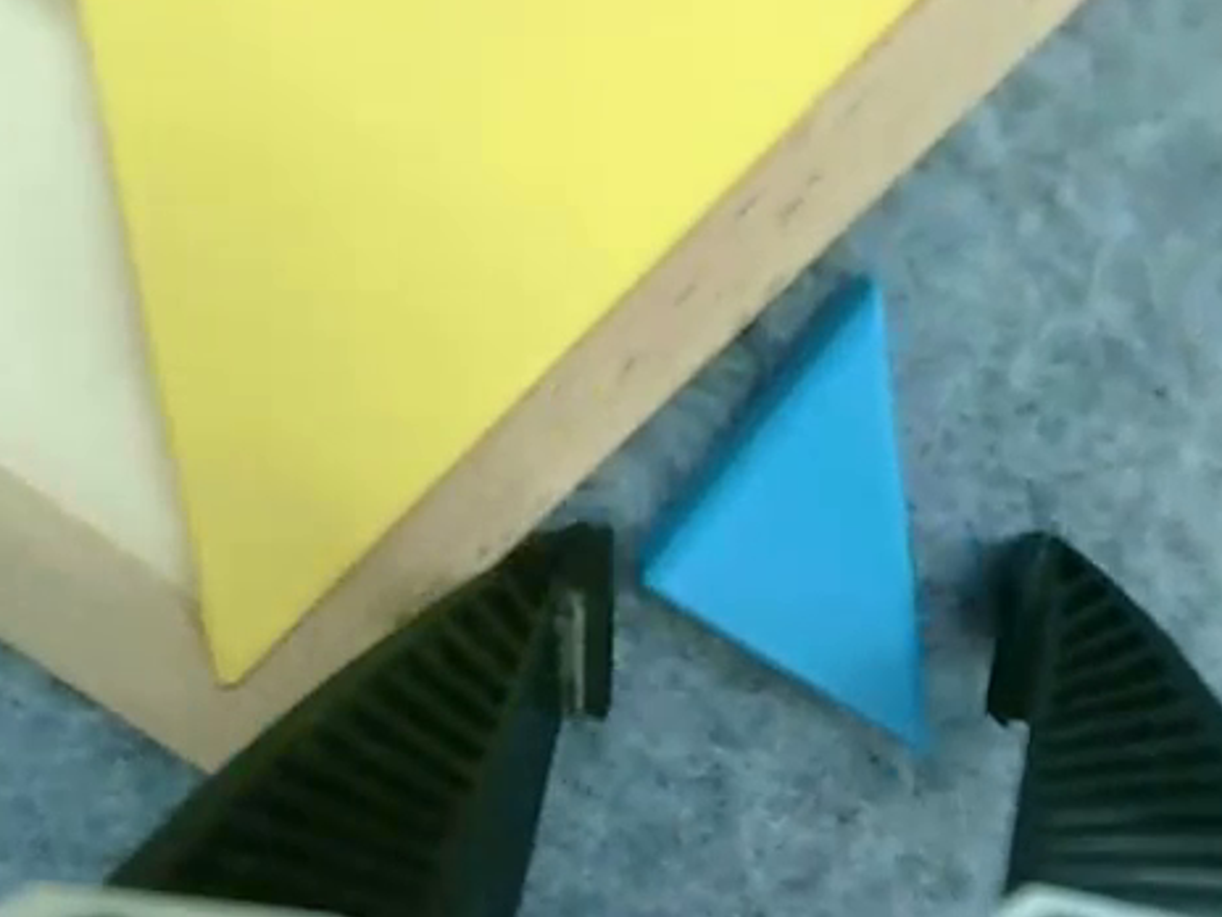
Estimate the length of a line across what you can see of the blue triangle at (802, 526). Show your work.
Physical span ≈ 2.3 cm
Endpoints: (647, 546), (906, 514)
Apparent span = √((906 - 647)² + (546 - 514)²) = 261 px
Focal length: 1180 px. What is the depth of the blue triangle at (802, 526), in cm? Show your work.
Distance from the camera = focal length × physical span / apparent span = 1180 × 2.3 / 261 = 10.4 cm
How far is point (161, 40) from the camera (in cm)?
8.8
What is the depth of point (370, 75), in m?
0.089
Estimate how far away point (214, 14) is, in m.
0.088
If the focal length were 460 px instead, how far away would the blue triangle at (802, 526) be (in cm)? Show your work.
Distance from the camera = focal length × physical span / apparent span = 460 × 2.3 / 261 = 4.1 cm
